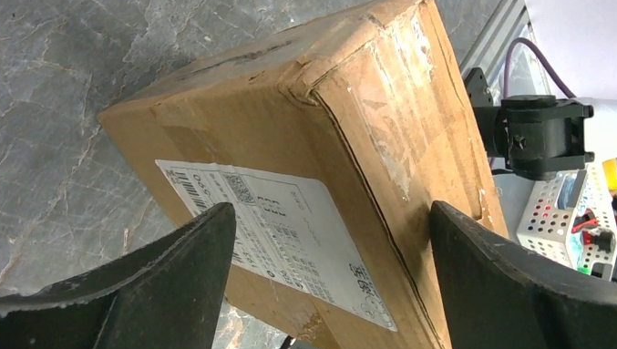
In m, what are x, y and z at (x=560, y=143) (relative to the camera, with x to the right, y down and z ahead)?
(0.256, -0.031, 0.382)

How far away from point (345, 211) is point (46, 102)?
19.6 centimetres

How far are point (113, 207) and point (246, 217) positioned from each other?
124mm

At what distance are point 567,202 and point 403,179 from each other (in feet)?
2.058

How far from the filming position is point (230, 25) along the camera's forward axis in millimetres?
293

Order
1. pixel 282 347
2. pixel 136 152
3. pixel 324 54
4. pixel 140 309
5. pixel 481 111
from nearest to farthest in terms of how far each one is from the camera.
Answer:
1. pixel 140 309
2. pixel 324 54
3. pixel 136 152
4. pixel 282 347
5. pixel 481 111

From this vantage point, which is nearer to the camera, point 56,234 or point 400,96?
point 400,96

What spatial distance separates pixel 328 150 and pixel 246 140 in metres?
0.036

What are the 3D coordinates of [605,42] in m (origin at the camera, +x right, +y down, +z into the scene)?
(0.482, -0.214, 0.595)

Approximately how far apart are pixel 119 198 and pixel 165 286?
18.7cm

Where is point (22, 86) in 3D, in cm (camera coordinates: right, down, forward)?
(-15.4, -4.8, 22.0)

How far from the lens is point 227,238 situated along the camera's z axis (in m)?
0.139

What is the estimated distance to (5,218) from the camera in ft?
0.724

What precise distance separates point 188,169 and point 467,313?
13.6cm

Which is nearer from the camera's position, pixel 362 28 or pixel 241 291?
pixel 362 28

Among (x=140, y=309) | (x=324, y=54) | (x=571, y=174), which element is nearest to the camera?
(x=140, y=309)

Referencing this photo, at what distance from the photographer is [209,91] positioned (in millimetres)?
137

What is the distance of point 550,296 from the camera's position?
0.063 m

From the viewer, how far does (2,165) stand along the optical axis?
0.218 metres

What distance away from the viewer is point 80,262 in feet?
0.805

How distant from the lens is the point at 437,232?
5.20 inches

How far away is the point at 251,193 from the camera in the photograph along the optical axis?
0.156 m
